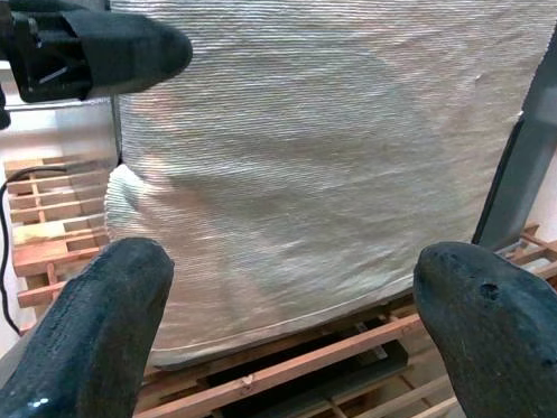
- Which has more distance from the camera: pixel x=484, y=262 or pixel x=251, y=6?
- Pixel x=251, y=6.
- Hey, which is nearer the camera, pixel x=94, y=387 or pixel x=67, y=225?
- Pixel x=94, y=387.
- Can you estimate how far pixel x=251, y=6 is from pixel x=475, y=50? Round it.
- Approximately 17 cm.
